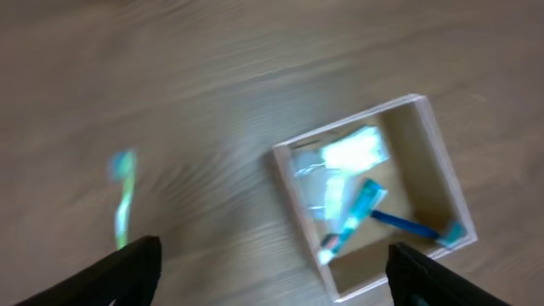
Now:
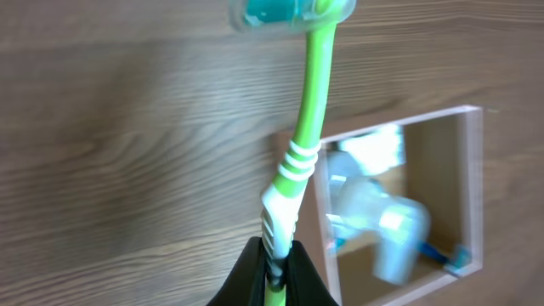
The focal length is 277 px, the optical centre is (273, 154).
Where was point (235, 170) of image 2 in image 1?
[241, 186]
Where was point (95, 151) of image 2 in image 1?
[139, 185]
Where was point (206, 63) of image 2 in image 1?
[207, 110]
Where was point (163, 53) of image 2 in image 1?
[177, 110]
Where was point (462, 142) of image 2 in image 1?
[421, 127]
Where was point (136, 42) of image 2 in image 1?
[158, 106]
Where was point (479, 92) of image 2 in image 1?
[456, 84]
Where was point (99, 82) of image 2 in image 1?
[137, 137]
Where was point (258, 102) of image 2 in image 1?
[251, 131]
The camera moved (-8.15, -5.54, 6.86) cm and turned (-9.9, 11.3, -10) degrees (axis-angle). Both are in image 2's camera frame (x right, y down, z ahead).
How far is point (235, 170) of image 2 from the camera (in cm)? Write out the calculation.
Match in image 1: (241, 186)
Lens distortion: small
Corrected for the turn = (241, 186) rotated by (9.9, -11.3, 10) degrees = (183, 127)
Parallax in x = 183 - 235 = -52 px
Pixels from centre = 183 - 273 = -90 px
Depth = (focal length * move right - pixels from centre * move ahead) / parallax = (277 * (-8.15) - (-90) * 6.86) / (-52) = (-2257.55 - (-617.4)) / (-52) = -1640.15 / (-52) = 31.5 cm
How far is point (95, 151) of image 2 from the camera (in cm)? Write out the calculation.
Match in image 1: (139, 185)
Lens distortion: small
Corrected for the turn = (139, 185) rotated by (9.9, -11.3, 10) degrees = (63, 106)
Parallax in y = 106 - 151 = -45 px
Pixels from centre = 106 - 154 = -48 px
Depth = (focal length * move down - pixels from centre * move ahead) / parallax = (277 * (-5.54) - (-48) * 6.86) / (-45) = (-1534.58 - (-329.28)) / (-45) = -1205.3 / (-45) = 26.8 cm
